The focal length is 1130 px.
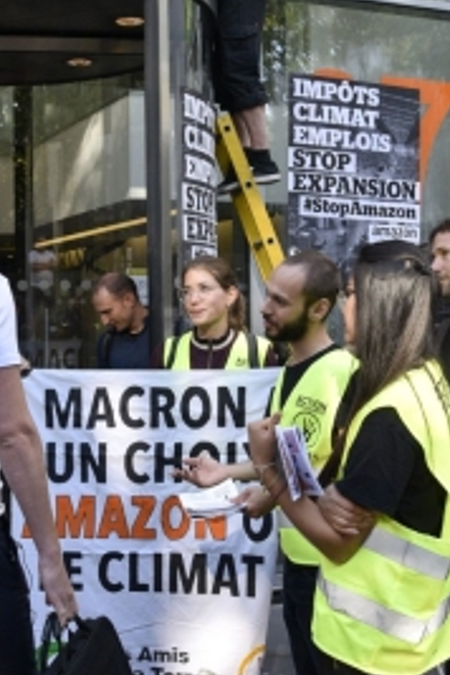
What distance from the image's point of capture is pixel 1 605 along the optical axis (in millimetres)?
2832

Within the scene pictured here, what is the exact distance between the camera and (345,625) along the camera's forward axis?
263 cm

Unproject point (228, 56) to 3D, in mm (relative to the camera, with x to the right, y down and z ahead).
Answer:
(18, -1350, 5400)

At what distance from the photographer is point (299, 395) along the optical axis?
347cm

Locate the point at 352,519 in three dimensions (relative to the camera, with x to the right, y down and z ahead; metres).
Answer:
(0.28, 0.40, 2.56)

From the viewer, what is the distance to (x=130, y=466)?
4.19 meters

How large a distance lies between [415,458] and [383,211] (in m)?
4.86

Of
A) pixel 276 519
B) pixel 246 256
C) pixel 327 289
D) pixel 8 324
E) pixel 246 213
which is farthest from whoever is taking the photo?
pixel 246 256

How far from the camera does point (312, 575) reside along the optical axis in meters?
3.61

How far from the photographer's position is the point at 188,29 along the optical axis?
5.08 m

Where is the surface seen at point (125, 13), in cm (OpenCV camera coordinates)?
(-51, -166, 573)

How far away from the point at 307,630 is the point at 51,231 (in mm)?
3701

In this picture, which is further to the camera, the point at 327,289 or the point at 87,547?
the point at 87,547

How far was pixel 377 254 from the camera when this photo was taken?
2.97m

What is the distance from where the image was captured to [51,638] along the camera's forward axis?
303 cm

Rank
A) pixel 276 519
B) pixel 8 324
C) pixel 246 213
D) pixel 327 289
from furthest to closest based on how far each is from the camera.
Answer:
pixel 246 213 > pixel 276 519 > pixel 327 289 > pixel 8 324

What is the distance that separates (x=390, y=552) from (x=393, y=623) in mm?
155

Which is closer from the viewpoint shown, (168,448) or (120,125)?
(168,448)

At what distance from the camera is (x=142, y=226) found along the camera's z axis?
236 inches

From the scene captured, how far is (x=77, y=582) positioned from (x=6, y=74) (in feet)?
11.1

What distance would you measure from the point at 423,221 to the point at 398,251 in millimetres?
4535

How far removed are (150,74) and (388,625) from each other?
9.52 ft
